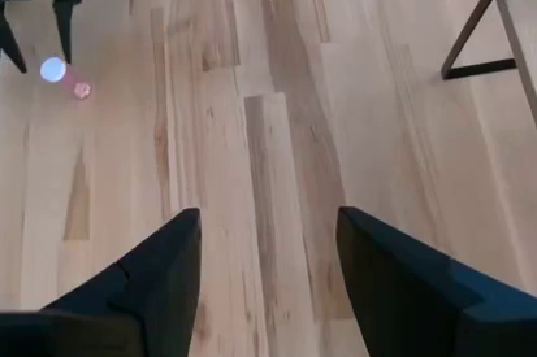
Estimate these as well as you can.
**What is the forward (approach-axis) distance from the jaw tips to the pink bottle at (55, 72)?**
34.9 cm

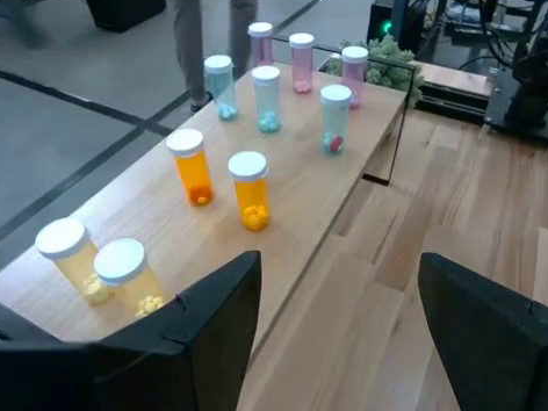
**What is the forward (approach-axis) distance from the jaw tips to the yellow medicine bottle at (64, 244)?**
9.4 cm

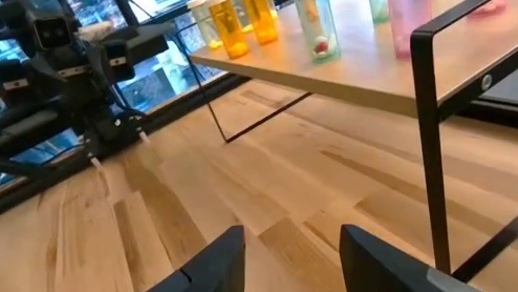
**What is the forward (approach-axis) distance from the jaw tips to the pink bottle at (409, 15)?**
12.1 cm

